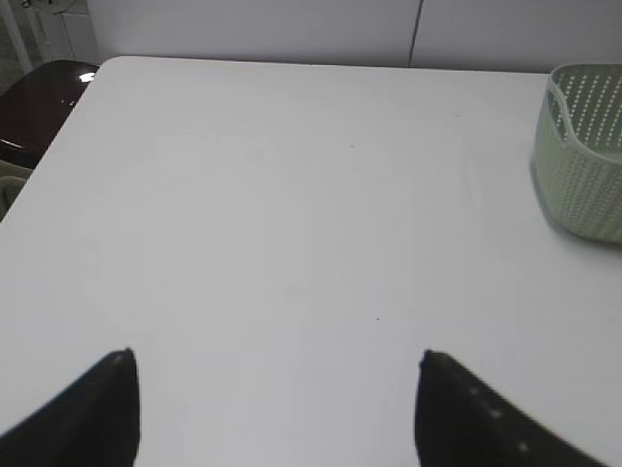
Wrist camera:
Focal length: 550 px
Left of the end effector or right of it, where's the basket near 582,148?
A) left B) right
B) right
Estimate depth: the basket near 582,148.
A) 41 centimeters B) 10 centimeters C) 21 centimeters D) 82 centimeters
A) 41 centimeters
